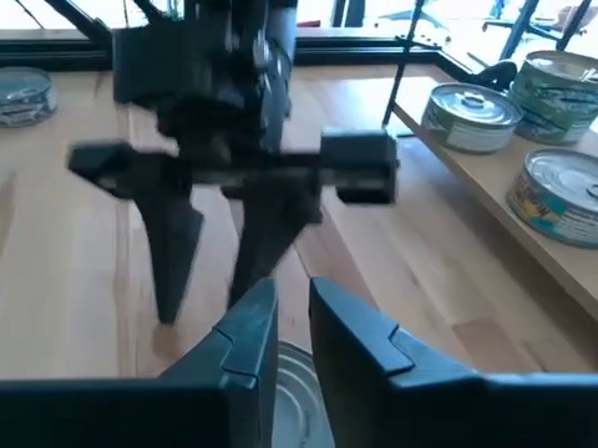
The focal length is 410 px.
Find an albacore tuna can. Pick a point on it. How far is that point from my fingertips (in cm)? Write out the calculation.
Where the fingertips would meet: pixel (299, 294), depth ≈ 10.9 cm
Albacore tuna can: pixel (566, 82), depth ≈ 37.1 cm
Forward = object depth - fingertip depth = 37.1 - 10.9 = 26.2 cm
Right of the fingertips ≈ 27.2 cm
Down from the fingertips ≈ -15.1 cm
Straight-line distance = √(forward² + right² + down²) = √(26.2² + 27.2² + (-15.1)²) = 40.7 cm
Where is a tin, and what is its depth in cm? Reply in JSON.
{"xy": [11, 91], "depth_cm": 42.9}
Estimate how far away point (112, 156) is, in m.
0.218
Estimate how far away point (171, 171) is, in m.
0.222
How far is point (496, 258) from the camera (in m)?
0.346
